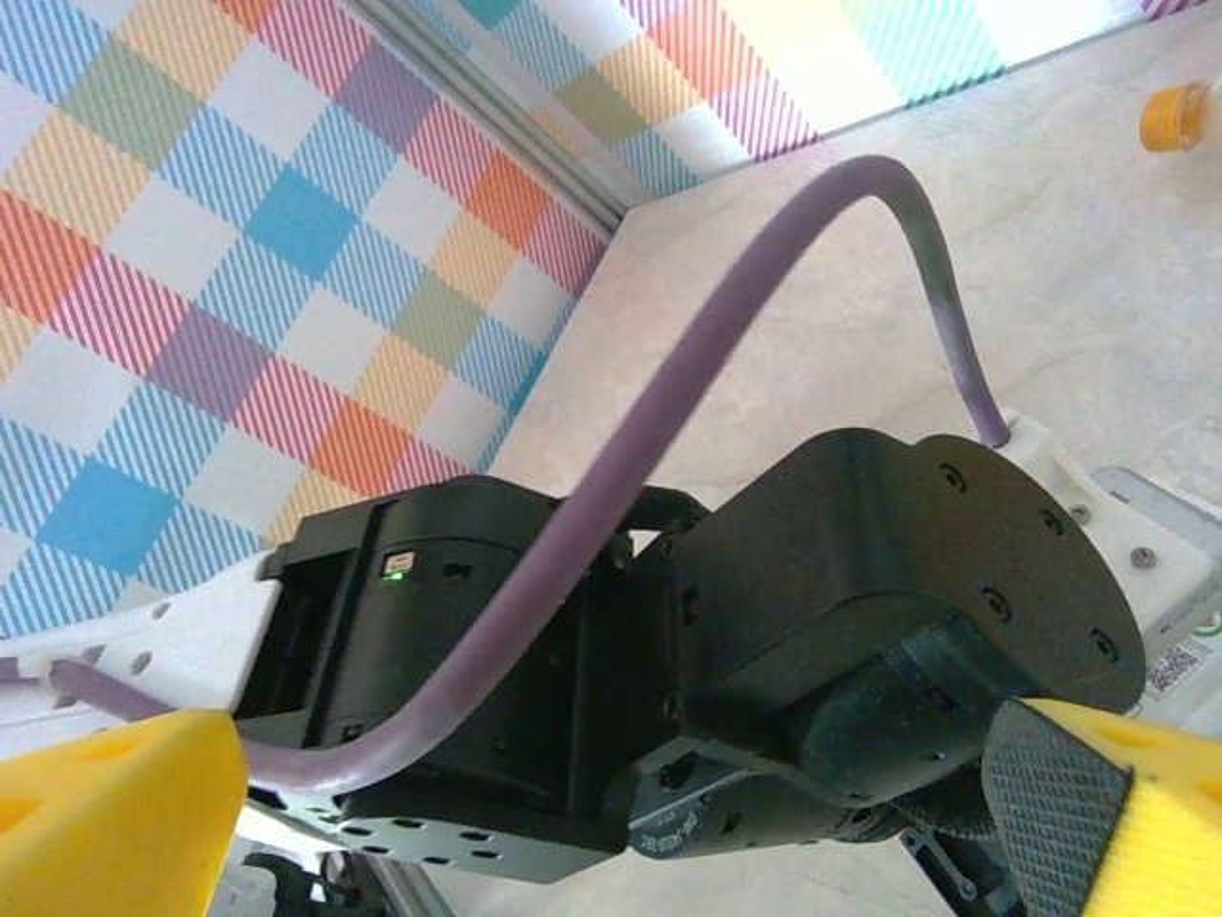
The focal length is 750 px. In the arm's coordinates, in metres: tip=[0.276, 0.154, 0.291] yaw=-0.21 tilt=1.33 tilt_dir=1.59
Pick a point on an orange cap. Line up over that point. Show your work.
Orange cap: pixel (1173, 119)
Spot straight below the gripper: below the picture
Error right in the picture ≈ 0.169 m
Error up in the picture ≈ 0.339 m
Picture right, in the arm's axes = (cos(yaw), sin(yaw)) = (cos(-0.21), sin(-0.21)) = (0.978, -0.208)
Picture up, in the arm's axes = (-sin(yaw), cos(yaw)) = (0.208, 0.978)
Move = error right * picture right + error up * picture up = 0.169 * (0.978, -0.208) + 0.339 * (0.208, 0.978) = (0.236, 0.296) m
New position = tip + move = (0.276, 0.154) + (0.236, 0.296) = (0.512, 0.450) m
Length of the move = sqrt(0.236^2 + 0.296^2) = 0.379 m
Lined up before the move (within 0.02 m)? 0.379 >= 0.02, so no
